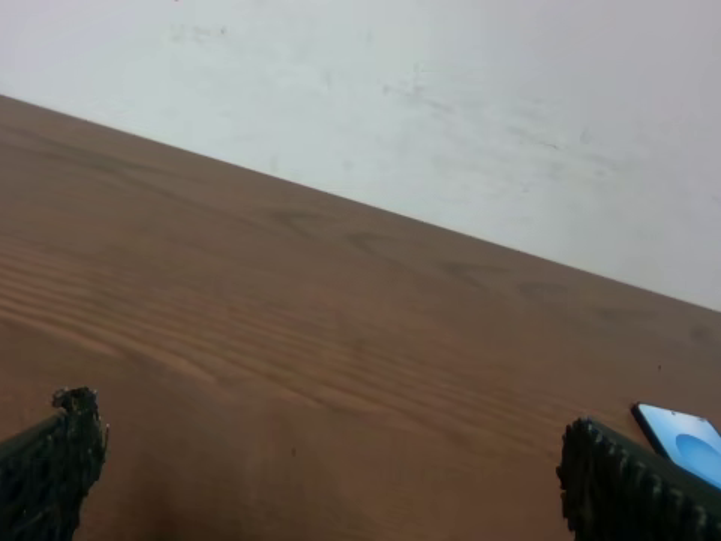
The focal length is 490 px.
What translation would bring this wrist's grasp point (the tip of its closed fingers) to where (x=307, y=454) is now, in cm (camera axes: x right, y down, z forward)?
(-2.5, 7.5, 19.2)

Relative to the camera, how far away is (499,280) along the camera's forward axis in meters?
0.571

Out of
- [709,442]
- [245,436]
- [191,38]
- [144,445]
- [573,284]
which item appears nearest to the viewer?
[144,445]

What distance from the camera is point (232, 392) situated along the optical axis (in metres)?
0.305

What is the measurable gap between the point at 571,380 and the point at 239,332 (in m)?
0.297

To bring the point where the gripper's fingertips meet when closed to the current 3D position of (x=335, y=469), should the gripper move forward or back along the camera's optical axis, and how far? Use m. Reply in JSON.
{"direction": "forward", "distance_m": 0.190}

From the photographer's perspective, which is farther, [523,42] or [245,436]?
[523,42]

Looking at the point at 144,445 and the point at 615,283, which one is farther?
the point at 615,283

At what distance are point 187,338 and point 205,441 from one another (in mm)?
84

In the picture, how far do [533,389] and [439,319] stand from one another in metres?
0.100

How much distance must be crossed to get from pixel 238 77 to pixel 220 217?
177mm

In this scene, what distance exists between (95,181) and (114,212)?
0.059 meters

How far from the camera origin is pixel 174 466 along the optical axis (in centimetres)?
25.1

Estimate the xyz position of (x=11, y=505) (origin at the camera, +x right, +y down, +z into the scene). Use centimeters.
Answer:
(-5.4, 3.6, 7.1)

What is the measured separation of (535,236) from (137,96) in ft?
1.709

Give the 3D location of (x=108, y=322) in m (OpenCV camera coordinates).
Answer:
(-0.169, 0.035, 0.317)

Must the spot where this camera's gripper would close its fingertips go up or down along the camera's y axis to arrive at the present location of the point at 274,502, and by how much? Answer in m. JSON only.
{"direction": "down", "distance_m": 0.089}

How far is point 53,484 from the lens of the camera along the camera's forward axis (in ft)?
0.266

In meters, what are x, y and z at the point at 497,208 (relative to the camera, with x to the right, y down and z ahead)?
(0.172, -0.079, 0.628)

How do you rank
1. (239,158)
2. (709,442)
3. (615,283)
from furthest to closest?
(615,283)
(239,158)
(709,442)

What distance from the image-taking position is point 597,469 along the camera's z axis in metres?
0.086

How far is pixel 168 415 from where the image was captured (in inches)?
10.84

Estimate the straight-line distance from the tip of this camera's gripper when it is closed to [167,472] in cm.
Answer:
19.3

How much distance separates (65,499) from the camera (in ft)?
0.279

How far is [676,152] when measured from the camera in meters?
0.596

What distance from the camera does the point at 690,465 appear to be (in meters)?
0.387

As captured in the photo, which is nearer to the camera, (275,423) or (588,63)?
(275,423)
